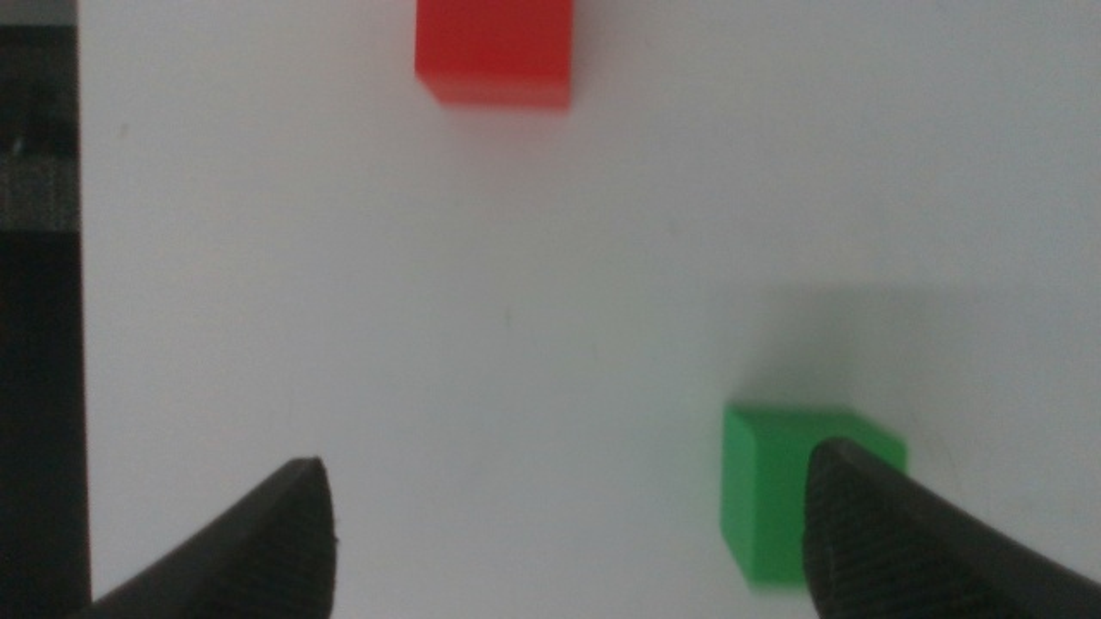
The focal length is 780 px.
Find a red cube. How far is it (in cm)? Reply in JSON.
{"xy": [491, 42], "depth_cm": 24.9}
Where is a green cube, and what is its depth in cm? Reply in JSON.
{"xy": [775, 435], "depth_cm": 26.3}
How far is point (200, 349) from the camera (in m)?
0.31
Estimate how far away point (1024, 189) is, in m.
0.30
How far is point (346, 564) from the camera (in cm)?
31.4
